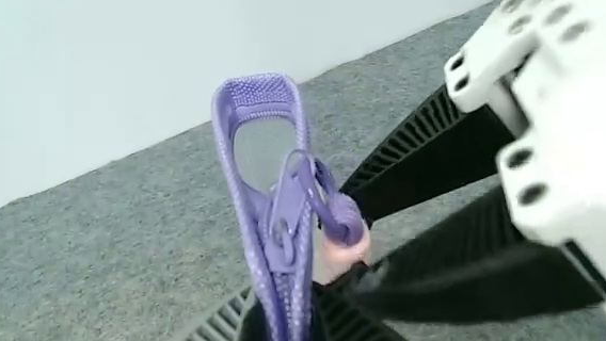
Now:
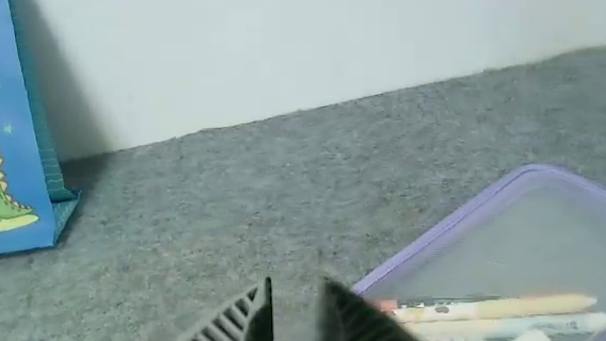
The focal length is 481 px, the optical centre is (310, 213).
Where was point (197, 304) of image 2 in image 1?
out of view
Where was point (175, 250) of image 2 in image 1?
[11, 326]
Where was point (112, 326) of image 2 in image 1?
out of view
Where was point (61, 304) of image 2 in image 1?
out of view
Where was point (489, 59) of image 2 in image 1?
hidden
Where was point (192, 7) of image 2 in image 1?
out of view
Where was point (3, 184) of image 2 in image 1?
out of view
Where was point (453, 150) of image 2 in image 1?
[259, 166]
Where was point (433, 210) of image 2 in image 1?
hidden
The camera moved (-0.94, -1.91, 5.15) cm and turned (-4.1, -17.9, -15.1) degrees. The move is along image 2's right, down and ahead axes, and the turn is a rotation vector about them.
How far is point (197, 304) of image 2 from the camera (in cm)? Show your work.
In image 1: out of view, so can't triangulate
Estimated depth ≈ 35.9 cm
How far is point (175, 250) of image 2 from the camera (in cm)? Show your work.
In image 1: (11, 326)
Lens distortion: small
Corrected for the turn = (11, 326) rotated by (4.1, 17.9, 15.1) degrees = (179, 226)
Parallax in y = 226 - 250 = -24 px
Pixels from centre = 226 - 213 = 13 px
Depth = (focal length × move down - pixels from centre × move ahead) / parallax = (481 × (-1.91) - 13 × 5.15) / (-24) = (-918.71 - 66.95) / (-24) = -985.66 / (-24) = 41.1 cm
